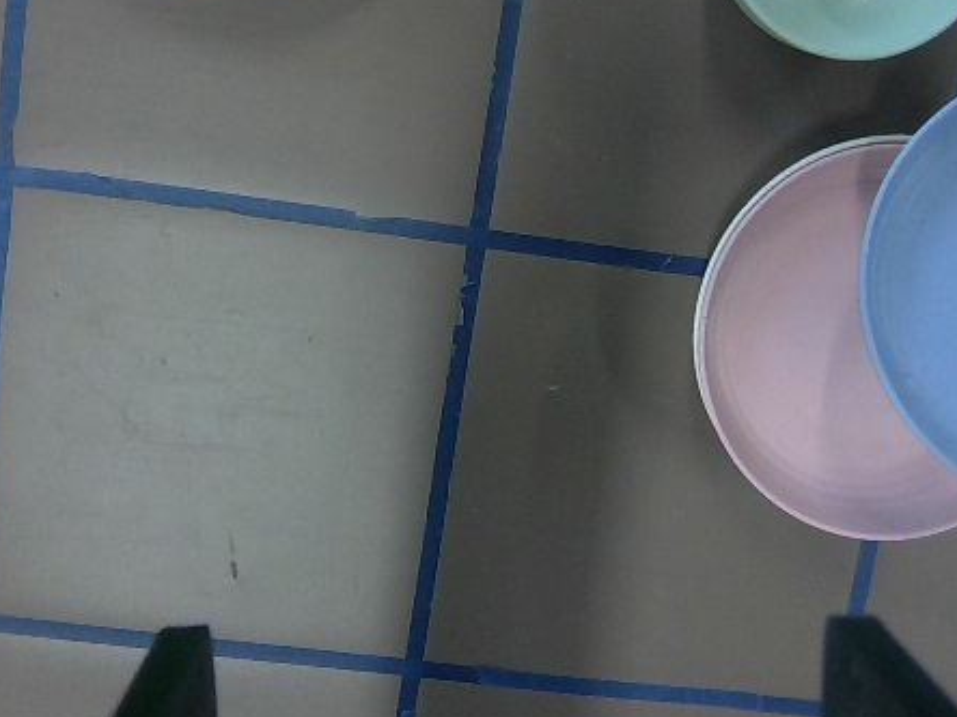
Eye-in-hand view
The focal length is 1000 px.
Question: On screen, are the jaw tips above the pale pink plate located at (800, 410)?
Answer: no

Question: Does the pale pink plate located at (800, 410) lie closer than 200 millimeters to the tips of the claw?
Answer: no

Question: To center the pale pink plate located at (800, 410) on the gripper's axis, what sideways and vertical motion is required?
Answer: 180 millimeters right / 51 millimeters down

